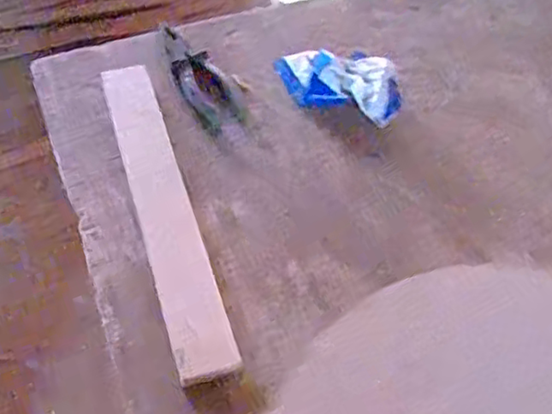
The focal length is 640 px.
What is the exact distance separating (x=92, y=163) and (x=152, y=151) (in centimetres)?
6.3

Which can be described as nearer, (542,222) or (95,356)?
(95,356)

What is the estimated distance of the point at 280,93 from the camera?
73.5cm

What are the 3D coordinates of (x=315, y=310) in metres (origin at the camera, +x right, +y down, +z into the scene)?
(0.035, 0.092, 0.572)

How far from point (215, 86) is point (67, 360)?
34.4 centimetres

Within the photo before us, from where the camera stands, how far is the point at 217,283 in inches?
23.52

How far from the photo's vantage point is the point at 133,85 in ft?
2.361

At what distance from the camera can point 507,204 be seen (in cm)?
67.0

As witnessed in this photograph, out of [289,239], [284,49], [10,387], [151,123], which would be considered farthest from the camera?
[284,49]

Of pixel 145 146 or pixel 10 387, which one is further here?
pixel 145 146

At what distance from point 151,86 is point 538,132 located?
0.437 metres

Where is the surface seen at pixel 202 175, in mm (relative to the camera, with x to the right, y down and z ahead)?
(-76, -32, 665)

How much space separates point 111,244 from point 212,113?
0.194 m

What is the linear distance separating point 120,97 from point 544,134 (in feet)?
1.564

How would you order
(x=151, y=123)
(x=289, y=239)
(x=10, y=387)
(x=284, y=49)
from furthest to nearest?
(x=284, y=49), (x=151, y=123), (x=289, y=239), (x=10, y=387)

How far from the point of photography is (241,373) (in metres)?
0.536

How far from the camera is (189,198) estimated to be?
654 millimetres

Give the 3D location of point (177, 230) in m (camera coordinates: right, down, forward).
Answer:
(-0.097, 0.023, 0.628)

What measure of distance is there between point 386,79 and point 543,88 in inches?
8.49

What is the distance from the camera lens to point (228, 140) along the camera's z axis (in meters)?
0.692

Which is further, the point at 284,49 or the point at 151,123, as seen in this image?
the point at 284,49

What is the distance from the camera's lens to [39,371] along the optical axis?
518 millimetres

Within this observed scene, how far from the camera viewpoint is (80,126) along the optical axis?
70.0 centimetres
